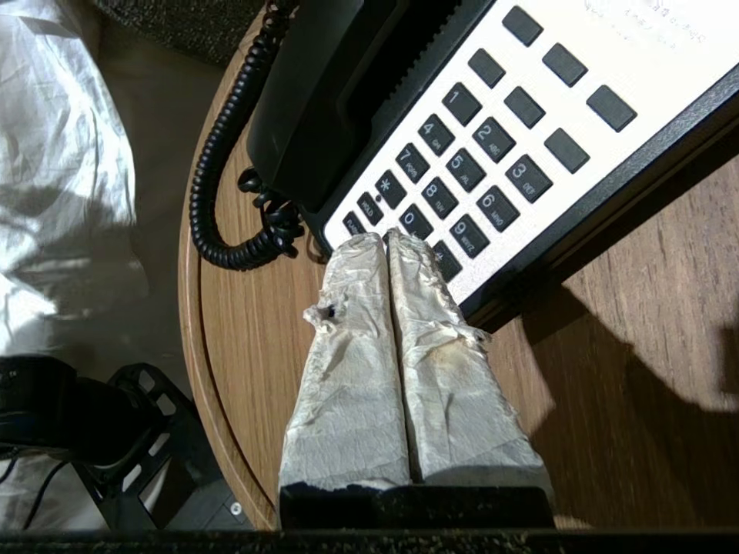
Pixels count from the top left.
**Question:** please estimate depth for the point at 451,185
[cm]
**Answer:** 20 cm from the camera.

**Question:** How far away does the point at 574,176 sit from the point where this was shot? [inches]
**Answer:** About 7 in from the camera.

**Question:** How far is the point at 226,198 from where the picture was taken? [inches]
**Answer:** That's 13 in.

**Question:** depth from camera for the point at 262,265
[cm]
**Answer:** About 32 cm.

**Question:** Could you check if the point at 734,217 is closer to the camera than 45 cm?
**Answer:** Yes.

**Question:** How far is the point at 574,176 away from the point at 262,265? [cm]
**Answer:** ~20 cm

